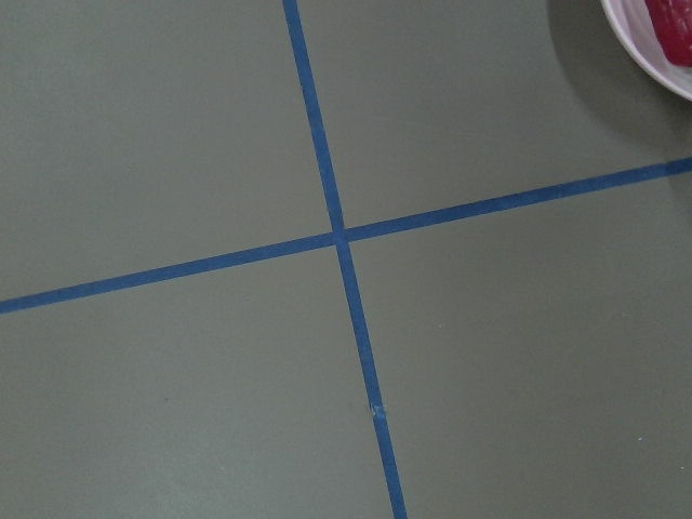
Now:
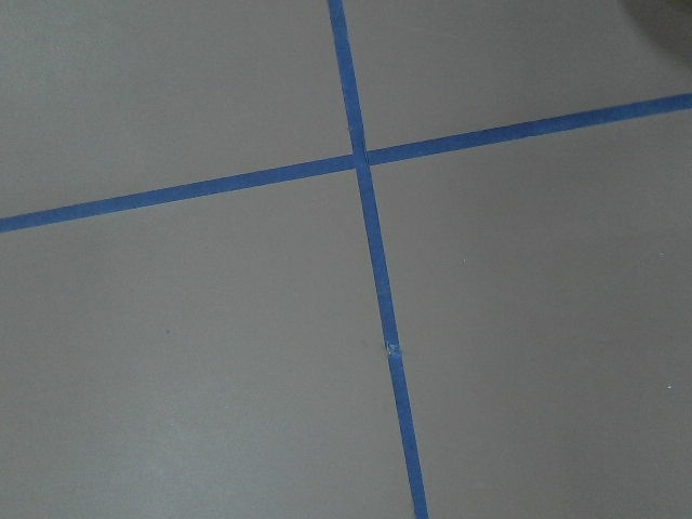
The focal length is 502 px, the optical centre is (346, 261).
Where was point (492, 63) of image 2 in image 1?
[457, 146]
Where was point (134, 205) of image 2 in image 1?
[131, 284]
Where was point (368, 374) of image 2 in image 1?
[354, 435]
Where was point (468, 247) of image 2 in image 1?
[443, 314]
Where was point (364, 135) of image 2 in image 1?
[342, 215]
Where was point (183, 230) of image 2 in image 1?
[177, 306]
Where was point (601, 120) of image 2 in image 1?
[560, 195]
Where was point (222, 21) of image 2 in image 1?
[207, 114]
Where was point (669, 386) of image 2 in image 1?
[637, 438]
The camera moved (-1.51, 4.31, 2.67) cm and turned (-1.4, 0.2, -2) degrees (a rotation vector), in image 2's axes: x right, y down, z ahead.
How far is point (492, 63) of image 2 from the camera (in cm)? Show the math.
Match in image 1: (457, 146)
Lens distortion: small
With the camera's turn undone = (457, 146) rotated by (1.4, -0.2, 2) degrees = (460, 137)
Parallax in y = 137 − 63 = 74 px
Pixels from centre = 137 − 261 = -124 px
Depth = (focal length × move down − pixels from centre × move ahead) ÷ parallax = (502 × 4.31 − (-124) × 2.67) ÷ 74 = (2163.62 − (-331.08)) ÷ 74 = 2494.7 ÷ 74 = 33.7 cm
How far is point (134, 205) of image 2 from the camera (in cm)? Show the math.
Match in image 1: (131, 284)
Lens distortion: small
With the camera's turn undone = (131, 284) rotated by (1.4, -0.2, 2) degrees = (129, 264)
Parallax in y = 264 − 205 = 59 px
Pixels from centre = 264 − 261 = 3 px
Depth = (focal length × move down − pixels from centre × move ahead) ÷ parallax = (502 × 4.31 − 3 × 2.67) ÷ 59 = (2163.62 − 8.01) ÷ 59 = 2155.61 ÷ 59 = 36.5 cm
